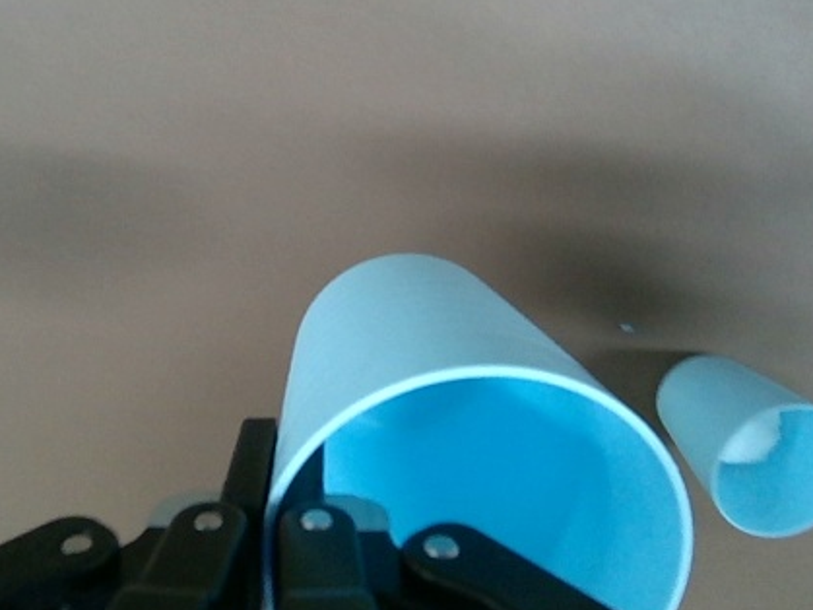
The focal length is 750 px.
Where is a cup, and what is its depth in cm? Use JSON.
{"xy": [769, 451], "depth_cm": 42.9}
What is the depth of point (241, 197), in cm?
41.4
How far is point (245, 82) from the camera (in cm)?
39.9
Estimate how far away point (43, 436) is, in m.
0.44
